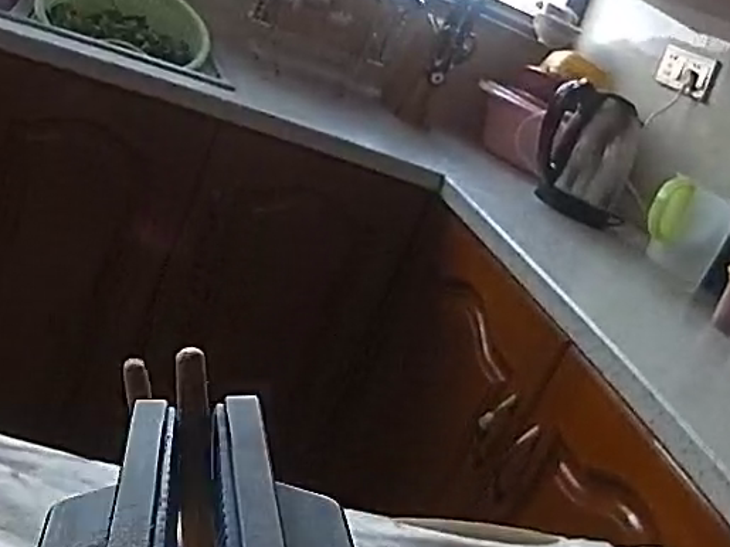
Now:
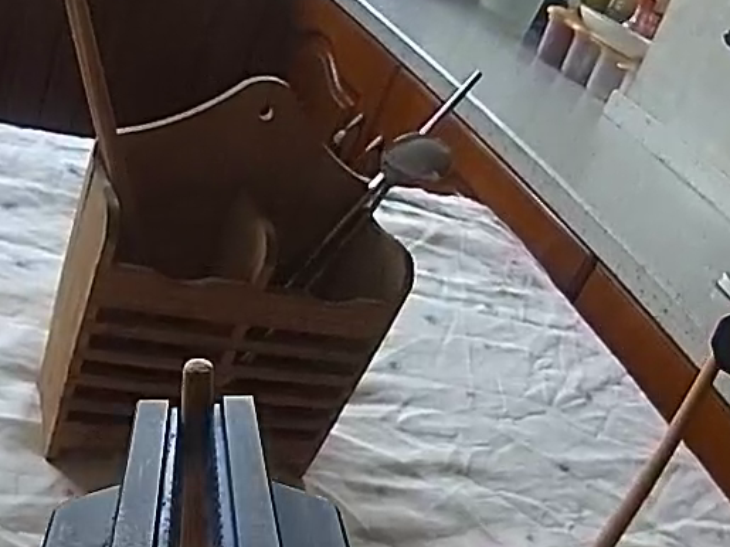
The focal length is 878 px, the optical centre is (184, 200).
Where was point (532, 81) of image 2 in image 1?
[702, 354]
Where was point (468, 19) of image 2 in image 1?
[630, 272]
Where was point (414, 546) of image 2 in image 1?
out of view
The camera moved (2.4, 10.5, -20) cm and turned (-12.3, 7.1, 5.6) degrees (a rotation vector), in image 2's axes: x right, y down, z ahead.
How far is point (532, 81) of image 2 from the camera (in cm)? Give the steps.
Same point in image 1: (702, 354)
Lens distortion: too large to triangulate
Depth by eye ≈ 117.8 cm
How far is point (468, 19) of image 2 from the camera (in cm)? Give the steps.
Same point in image 1: (630, 272)
Lens distortion: too large to triangulate
Depth by eye ≈ 143.8 cm
